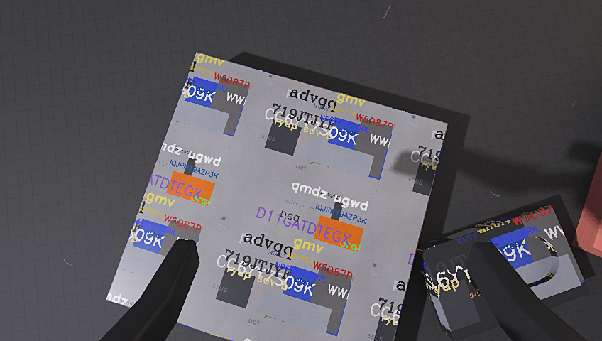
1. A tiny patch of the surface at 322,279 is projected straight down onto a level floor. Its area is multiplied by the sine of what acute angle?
approximately 90°
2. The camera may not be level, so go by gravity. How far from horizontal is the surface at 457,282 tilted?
approximately 0°
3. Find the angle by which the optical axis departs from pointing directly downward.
approximately 8°
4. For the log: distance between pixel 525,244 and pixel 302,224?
approximately 16.8 cm
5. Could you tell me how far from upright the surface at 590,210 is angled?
approximately 0°
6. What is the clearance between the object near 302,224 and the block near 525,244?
approximately 0.7 cm
